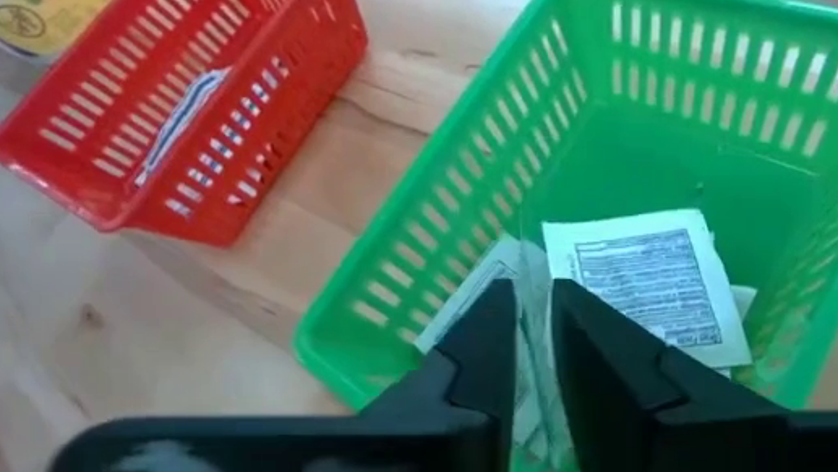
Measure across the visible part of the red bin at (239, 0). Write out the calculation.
Physical span: about 11.5 cm
Opposite edges: (111, 5), (302, 138)
Span in pixels = sqrt((302 - 111)^2 + (138 - 5)^2) = 233 px
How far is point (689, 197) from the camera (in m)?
0.185
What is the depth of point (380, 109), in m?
0.249
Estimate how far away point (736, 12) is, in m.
0.152
